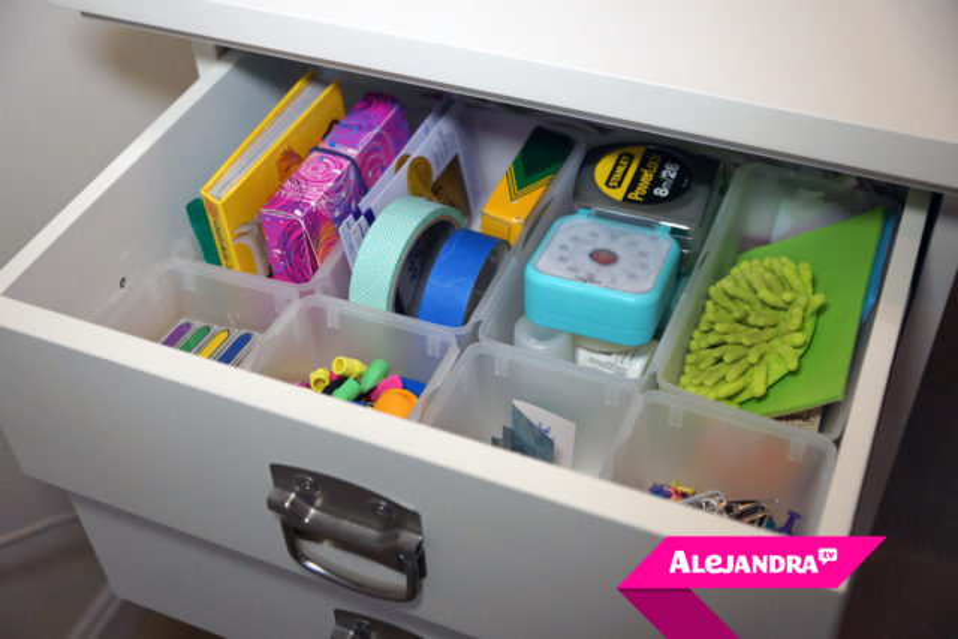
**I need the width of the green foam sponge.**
5.8 cm.

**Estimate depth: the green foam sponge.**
72.8 cm.

